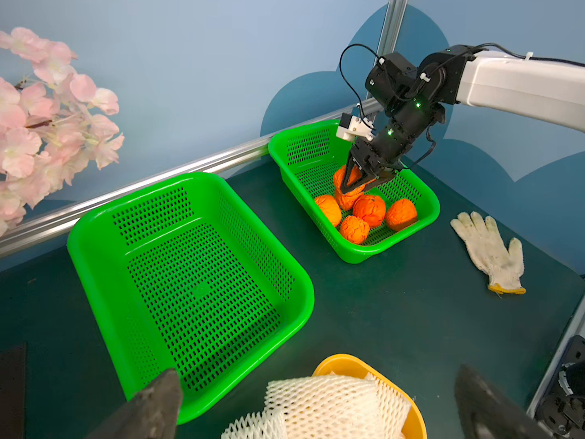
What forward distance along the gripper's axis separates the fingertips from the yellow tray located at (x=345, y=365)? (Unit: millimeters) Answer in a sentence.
For the fingertips to be even with the yellow tray located at (x=345, y=365), the arm must advance 198 millimeters.

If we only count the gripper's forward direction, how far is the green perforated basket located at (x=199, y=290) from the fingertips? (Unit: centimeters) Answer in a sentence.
Along the gripper's pointing direction, the green perforated basket located at (x=199, y=290) lies ahead of the fingertips by 31.0 centimeters.

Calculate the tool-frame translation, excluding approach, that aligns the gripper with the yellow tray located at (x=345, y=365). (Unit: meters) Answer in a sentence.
To center the yellow tray located at (x=345, y=365) on the tool axis, the gripper moves 0.040 meters to the right and 0.275 meters down.

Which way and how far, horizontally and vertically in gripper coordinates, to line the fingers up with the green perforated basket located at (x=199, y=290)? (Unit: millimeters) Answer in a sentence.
The sideways and vertical offset from the gripper's axis to the green perforated basket located at (x=199, y=290) is 209 millimeters to the left and 245 millimeters down.

